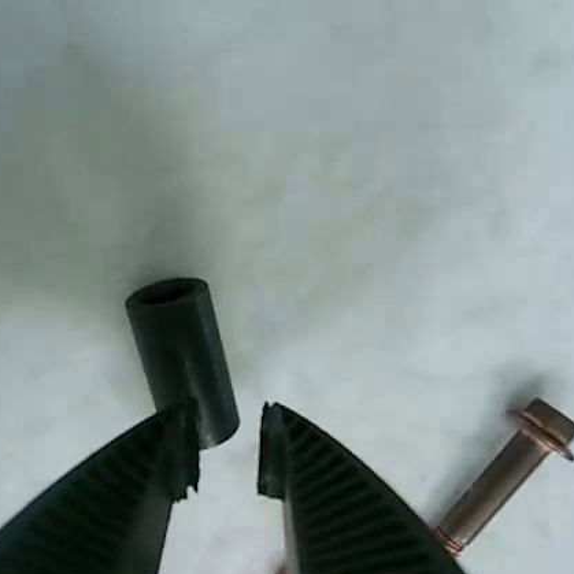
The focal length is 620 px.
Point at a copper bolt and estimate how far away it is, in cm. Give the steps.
Location: (502, 473)
Edge pixels: (437, 521), (565, 416)
Apparent size = √((565 - 437)² + (521 - 416)²) = 166 px
Real size ≈ 4.9 cm
Depth = focal length × real size / apparent size = 620 × 4.9 / 166 = 18.3 cm
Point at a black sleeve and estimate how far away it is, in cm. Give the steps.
Location: (182, 350)
Edge pixels: (162, 282), (211, 447)
Apparent size = √((211 - 162)² + (447 - 282)²) = 172 px
Real size ≈ 3.8 cm
Depth = focal length × real size / apparent size = 620 × 3.8 / 172 = 13.7 cm
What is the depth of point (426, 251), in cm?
16.3
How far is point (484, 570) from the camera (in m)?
0.20
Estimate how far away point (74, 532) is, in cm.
9.3
